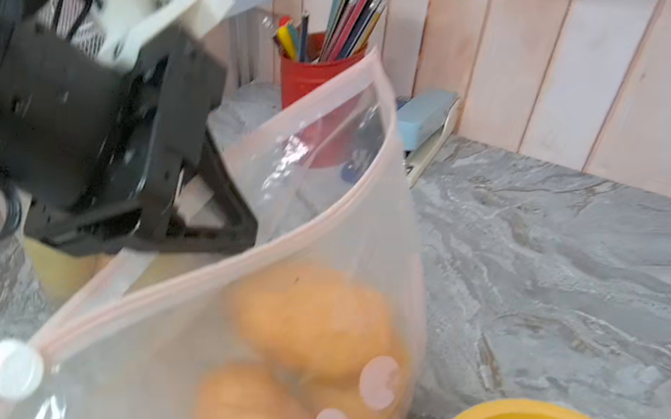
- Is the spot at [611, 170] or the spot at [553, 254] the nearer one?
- The spot at [553, 254].
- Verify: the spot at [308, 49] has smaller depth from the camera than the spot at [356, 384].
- No.
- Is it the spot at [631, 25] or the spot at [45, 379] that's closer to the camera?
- The spot at [45, 379].
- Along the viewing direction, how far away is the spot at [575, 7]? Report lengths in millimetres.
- About 585 millimeters.
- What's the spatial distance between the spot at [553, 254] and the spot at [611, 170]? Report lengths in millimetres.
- About 154 millimeters.
